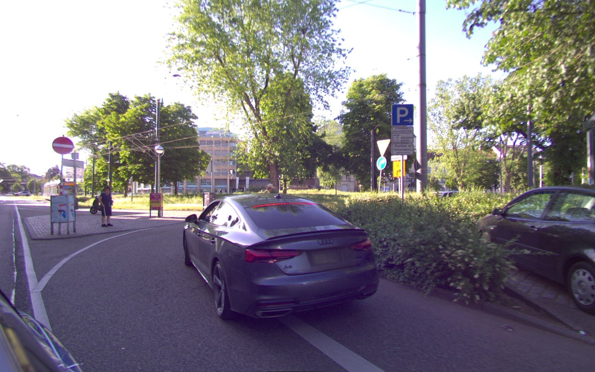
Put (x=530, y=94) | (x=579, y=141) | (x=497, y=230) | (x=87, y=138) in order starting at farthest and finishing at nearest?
(x=87, y=138) > (x=579, y=141) > (x=530, y=94) > (x=497, y=230)

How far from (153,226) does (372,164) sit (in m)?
25.9

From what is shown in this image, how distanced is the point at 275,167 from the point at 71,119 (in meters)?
39.6

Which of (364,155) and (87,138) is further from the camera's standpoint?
(87,138)

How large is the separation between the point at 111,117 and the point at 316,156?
24.9 meters

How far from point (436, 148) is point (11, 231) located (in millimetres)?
64189

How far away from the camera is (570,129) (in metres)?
27.4

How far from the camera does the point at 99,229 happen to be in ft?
37.1

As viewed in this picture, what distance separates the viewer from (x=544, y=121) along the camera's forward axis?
8.46m

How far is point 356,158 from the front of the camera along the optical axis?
111 feet

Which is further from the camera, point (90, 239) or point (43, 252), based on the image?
point (90, 239)

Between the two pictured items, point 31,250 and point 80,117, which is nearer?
point 31,250

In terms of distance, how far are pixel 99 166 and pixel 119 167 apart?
254cm

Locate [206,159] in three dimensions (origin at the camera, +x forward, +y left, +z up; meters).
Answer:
(54.83, 15.39, 4.32)

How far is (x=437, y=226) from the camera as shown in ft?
14.6

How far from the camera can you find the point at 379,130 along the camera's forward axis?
36.9 m

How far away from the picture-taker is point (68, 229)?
11470 millimetres

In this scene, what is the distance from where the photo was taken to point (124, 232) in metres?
10.8

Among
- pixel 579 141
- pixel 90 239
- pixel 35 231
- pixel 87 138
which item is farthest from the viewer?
pixel 87 138

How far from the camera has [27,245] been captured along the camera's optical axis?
8463mm

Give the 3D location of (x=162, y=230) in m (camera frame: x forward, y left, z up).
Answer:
(11.22, 4.73, -1.62)

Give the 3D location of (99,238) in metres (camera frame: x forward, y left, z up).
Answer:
(9.42, 5.88, -1.60)

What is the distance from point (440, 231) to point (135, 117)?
1537 inches
